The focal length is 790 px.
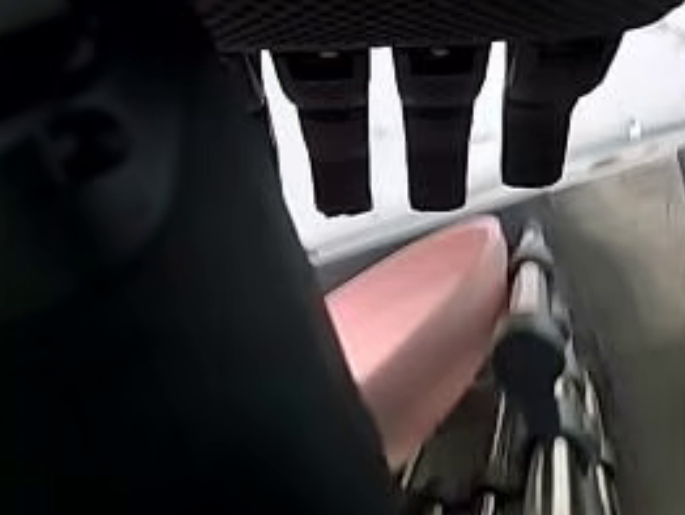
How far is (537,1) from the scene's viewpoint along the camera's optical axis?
0.222 feet

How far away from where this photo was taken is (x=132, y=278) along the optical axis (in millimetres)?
48

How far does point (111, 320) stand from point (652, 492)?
0.314 m

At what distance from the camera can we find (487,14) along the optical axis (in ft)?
0.231

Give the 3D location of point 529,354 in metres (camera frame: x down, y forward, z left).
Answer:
(0.019, 0.147, -0.036)

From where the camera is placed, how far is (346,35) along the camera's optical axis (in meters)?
0.077

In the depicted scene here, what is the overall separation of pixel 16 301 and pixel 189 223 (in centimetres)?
1.1

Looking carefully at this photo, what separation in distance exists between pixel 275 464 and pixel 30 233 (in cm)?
2.1

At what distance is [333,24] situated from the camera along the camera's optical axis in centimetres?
7.3

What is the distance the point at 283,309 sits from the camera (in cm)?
5.4

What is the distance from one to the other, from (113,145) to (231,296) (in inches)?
0.46

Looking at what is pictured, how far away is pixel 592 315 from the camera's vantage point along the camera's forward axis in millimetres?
303

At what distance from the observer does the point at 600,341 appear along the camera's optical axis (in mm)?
304

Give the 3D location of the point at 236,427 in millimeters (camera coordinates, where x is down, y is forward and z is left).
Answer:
(11, 52, 7)

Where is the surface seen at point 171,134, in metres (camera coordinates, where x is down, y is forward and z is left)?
(-0.008, 0.051, 0.011)

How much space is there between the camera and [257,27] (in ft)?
0.236
